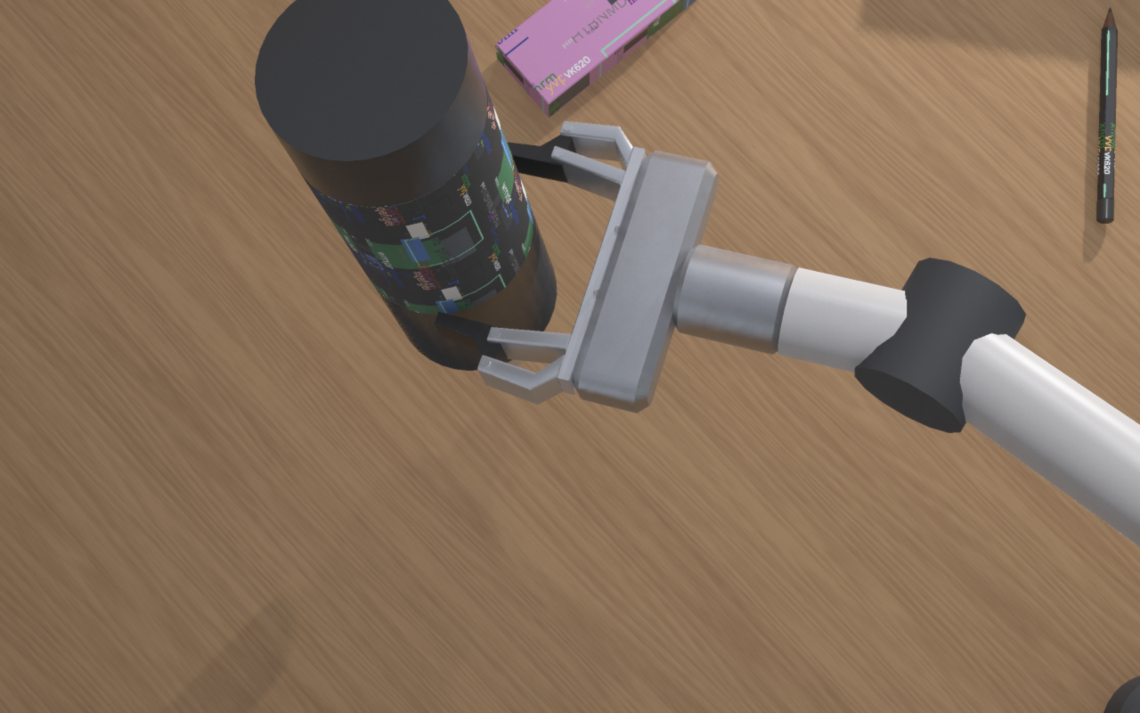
Input: please estimate depth for pixel (990, 529)
[1] 0.932 metres [2] 2.017 metres
Output: [1]
Input: Out of the pencil at (1107, 121) and the bottle at (409, 163), which is closer in?
[1] the bottle [2] the pencil
Output: [1]
Input: For this image, determine the depth of pixel (1100, 78).
[1] 0.576 metres [2] 0.982 metres
Output: [2]
